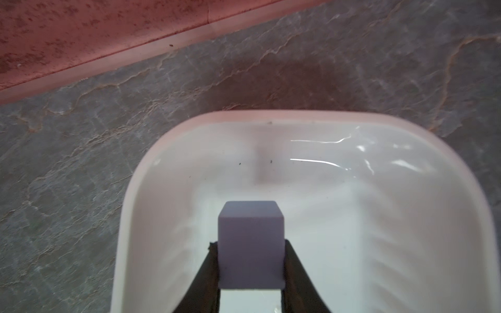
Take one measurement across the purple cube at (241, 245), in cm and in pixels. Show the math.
True size: about 3.0 cm
Edges: (217, 245), (284, 245)
Apparent size = 284 - 217 = 67 px
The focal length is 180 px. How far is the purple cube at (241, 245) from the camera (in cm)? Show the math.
Depth = focal length * true size / apparent size = 180 * 3.0 / 67 = 8.1 cm
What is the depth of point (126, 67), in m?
0.164
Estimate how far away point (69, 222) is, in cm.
15.1
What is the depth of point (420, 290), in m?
0.100
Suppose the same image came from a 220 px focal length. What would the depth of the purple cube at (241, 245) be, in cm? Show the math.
Depth = focal length * true size / apparent size = 220 * 3.0 / 67 = 9.9 cm
